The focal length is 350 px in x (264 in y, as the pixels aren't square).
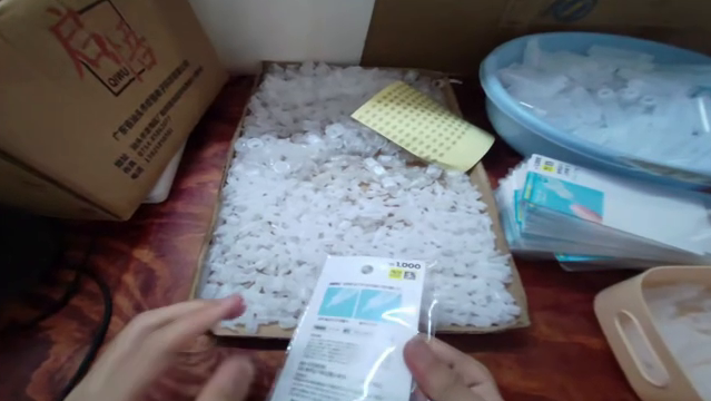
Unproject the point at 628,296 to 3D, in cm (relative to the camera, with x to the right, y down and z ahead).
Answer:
(21.0, 9.7, 30.8)

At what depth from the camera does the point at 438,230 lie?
365 mm

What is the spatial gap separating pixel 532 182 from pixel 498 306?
0.495ft

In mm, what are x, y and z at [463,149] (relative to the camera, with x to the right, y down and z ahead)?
(125, -81, 422)

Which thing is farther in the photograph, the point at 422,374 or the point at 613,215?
the point at 613,215

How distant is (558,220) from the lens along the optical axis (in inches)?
12.89

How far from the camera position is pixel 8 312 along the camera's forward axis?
0.27 metres

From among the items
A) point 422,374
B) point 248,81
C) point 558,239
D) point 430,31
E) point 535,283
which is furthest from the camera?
point 430,31

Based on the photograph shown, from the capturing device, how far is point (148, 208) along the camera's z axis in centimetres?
35.6

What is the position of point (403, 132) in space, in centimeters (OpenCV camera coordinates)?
(5.5, -10.7, 41.1)

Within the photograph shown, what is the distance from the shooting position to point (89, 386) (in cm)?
15.3

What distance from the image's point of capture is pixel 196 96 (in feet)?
1.22

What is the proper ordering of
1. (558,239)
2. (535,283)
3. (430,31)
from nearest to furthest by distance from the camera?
(558,239) < (535,283) < (430,31)

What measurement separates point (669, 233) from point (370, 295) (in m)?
0.28

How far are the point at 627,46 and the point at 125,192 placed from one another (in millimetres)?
690

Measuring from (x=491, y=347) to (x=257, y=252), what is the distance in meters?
0.23

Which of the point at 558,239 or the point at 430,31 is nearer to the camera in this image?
the point at 558,239

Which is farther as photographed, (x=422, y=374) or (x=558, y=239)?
(x=558, y=239)

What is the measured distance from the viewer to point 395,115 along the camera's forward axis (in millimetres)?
412

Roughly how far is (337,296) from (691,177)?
33.9cm

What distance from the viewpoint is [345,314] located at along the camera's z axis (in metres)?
0.24

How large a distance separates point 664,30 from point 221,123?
2.137ft

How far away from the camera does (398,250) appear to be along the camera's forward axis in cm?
34.0
